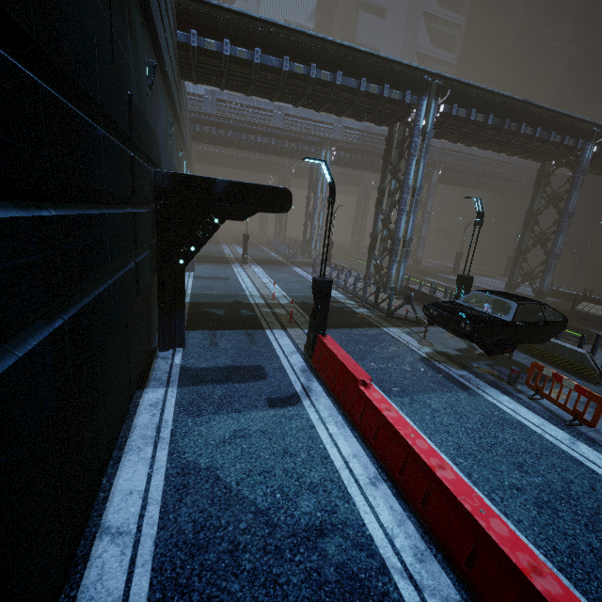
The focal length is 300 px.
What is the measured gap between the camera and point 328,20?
223 feet

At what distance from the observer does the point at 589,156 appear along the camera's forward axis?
2092cm

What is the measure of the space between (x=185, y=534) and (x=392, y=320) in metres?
11.9

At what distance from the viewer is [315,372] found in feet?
28.0

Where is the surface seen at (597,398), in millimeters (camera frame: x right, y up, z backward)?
(6709, -2201, -6805)

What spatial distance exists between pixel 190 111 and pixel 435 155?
2549 cm

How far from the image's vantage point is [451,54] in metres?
56.5

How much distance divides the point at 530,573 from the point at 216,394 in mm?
5868

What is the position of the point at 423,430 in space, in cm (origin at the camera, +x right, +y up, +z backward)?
(266, -280, -653)

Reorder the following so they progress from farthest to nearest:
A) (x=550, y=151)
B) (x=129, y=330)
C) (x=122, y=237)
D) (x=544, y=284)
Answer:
(x=544, y=284) → (x=550, y=151) → (x=129, y=330) → (x=122, y=237)

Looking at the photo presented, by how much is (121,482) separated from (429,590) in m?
4.44

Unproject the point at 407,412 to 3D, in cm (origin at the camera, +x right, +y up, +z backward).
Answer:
(252, -263, -711)

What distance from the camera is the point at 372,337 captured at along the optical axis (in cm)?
1171

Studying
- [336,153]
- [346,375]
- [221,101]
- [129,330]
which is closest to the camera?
[129,330]

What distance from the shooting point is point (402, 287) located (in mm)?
19297

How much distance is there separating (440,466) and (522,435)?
3639 mm

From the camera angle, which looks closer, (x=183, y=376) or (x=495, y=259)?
(x=183, y=376)

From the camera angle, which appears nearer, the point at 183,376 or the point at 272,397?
the point at 272,397

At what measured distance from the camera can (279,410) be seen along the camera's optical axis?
668cm

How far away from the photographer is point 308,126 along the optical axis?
2848 cm

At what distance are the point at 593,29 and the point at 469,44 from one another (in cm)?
2448

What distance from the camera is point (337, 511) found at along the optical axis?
449 centimetres
